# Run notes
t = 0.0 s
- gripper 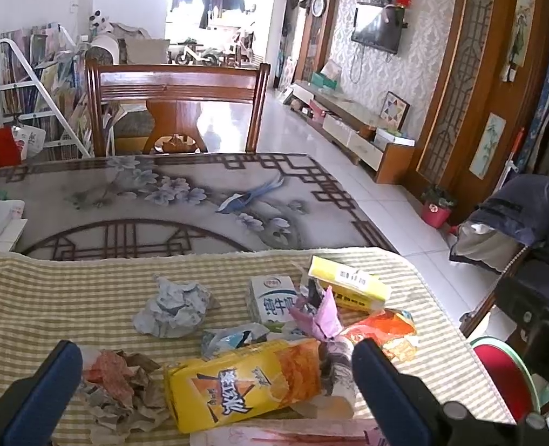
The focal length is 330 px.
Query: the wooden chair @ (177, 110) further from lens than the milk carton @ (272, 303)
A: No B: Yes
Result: B: Yes
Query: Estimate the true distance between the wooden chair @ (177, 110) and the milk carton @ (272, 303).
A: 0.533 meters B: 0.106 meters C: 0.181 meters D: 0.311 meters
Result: A: 0.533 meters
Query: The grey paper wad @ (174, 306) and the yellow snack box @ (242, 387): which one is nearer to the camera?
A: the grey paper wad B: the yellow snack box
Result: B: the yellow snack box
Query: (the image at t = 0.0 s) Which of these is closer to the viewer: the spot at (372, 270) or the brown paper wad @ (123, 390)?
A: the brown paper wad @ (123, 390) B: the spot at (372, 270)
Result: A: the brown paper wad @ (123, 390)
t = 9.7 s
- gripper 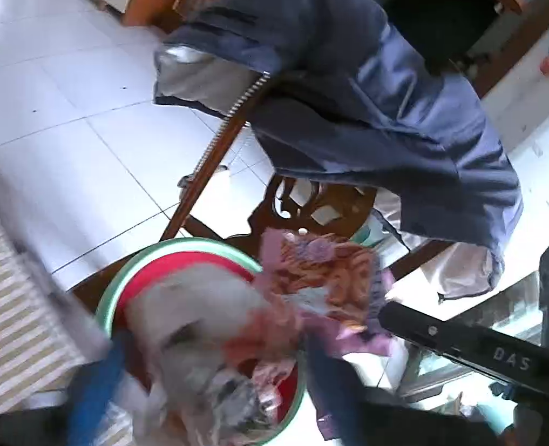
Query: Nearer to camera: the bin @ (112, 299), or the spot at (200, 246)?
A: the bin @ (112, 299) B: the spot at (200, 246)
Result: A: the bin @ (112, 299)
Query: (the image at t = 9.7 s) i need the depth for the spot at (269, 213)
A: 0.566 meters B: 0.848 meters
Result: A: 0.566 meters
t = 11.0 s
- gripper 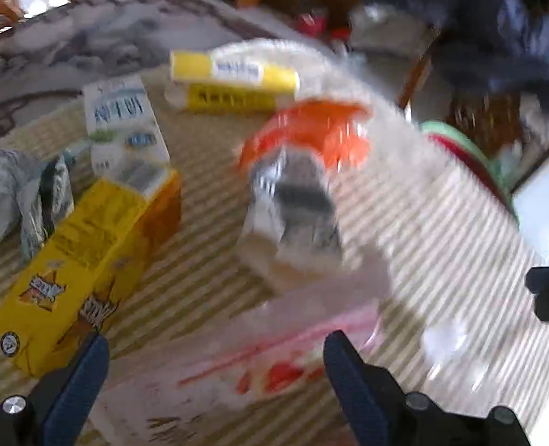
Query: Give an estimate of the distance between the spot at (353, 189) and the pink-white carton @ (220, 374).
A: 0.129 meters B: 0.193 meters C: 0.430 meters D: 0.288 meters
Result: B: 0.193 meters
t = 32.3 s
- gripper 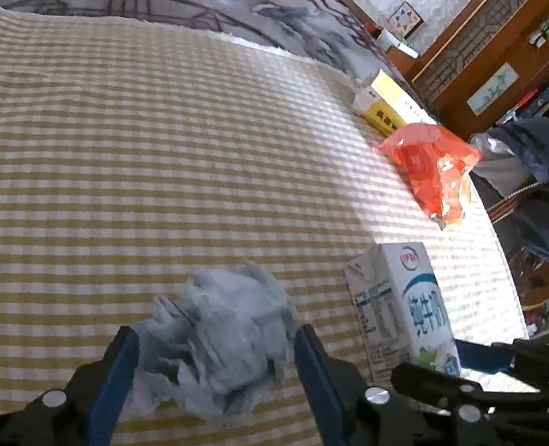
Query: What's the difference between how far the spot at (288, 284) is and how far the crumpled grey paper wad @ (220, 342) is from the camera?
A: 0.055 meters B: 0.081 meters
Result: B: 0.081 meters
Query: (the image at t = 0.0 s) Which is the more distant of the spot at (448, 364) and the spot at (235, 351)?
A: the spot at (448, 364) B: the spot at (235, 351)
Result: A: the spot at (448, 364)
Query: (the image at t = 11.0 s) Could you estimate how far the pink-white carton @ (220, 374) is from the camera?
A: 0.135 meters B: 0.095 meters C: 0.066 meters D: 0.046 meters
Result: A: 0.135 meters
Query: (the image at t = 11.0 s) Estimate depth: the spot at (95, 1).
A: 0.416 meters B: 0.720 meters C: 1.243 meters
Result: A: 0.416 meters
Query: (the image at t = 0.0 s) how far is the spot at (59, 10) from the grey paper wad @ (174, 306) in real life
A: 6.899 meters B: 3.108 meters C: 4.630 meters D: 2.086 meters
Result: D: 2.086 meters
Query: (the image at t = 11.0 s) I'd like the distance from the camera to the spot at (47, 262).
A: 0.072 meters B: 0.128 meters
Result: B: 0.128 meters
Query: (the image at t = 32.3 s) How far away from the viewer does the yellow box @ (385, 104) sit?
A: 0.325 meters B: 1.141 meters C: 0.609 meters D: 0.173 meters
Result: A: 0.325 meters
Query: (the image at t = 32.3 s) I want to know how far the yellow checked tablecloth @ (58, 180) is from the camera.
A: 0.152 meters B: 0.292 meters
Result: A: 0.152 meters
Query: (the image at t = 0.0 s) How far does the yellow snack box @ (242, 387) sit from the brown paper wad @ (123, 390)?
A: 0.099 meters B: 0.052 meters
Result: A: 0.099 meters
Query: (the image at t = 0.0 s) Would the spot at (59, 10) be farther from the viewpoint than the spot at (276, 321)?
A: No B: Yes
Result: B: Yes
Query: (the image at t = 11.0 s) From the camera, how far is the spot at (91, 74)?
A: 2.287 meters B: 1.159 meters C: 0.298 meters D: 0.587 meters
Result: C: 0.298 meters
